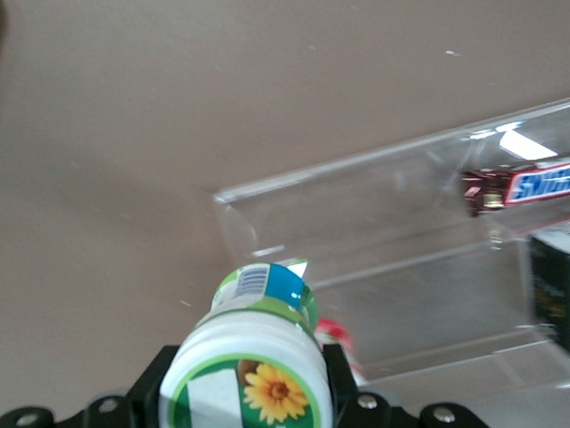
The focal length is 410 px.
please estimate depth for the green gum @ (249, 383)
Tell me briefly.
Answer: 12.2 centimeters from the camera.
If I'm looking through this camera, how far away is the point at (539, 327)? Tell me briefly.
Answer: That's 30.1 centimeters.
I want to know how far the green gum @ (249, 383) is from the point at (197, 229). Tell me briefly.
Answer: I get 29.7 centimeters.
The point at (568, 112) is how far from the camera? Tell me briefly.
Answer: Around 37.7 centimeters.
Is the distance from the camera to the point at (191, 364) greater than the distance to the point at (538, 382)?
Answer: No.
